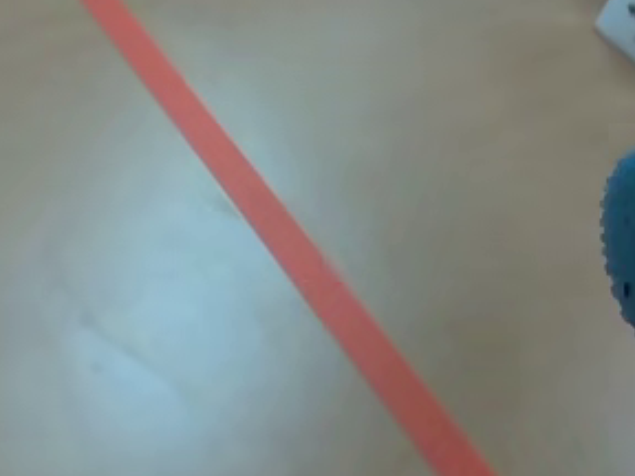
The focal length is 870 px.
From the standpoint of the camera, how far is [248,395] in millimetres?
344

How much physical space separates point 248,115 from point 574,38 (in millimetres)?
210

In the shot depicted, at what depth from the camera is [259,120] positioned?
1.399ft

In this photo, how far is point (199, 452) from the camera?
0.33 m

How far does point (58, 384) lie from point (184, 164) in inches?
4.79

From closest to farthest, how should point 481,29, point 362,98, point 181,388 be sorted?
point 181,388 → point 362,98 → point 481,29

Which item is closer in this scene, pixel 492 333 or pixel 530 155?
pixel 492 333

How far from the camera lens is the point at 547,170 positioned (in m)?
0.45

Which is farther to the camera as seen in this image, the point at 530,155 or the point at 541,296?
the point at 530,155

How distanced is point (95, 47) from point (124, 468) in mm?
219

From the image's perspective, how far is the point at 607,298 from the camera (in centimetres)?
41.0

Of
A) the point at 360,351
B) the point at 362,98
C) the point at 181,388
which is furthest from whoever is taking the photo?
the point at 362,98

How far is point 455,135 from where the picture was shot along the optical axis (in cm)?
44.9

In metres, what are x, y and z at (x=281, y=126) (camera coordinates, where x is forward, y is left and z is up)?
(0.427, 0.018, 0.055)

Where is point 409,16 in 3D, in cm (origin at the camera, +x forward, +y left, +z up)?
(49.5, -5.2, 12.7)

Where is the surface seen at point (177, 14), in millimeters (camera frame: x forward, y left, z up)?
(458, 76, 122)

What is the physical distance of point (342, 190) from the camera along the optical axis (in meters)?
0.41

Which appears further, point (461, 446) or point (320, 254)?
point (320, 254)

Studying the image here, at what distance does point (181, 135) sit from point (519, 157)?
0.554 feet

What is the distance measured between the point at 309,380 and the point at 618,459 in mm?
123

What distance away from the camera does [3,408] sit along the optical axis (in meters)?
0.32

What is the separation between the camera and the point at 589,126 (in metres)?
0.47

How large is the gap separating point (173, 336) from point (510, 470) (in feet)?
0.45
